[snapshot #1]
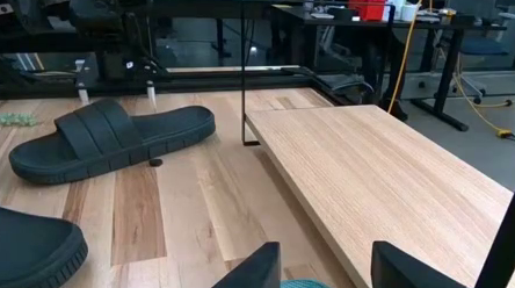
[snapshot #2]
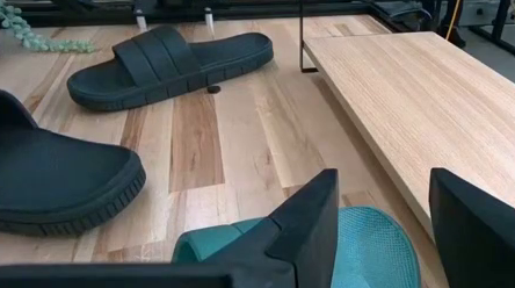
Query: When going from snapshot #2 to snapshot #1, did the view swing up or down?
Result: up
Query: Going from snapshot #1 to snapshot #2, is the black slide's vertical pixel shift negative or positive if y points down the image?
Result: negative
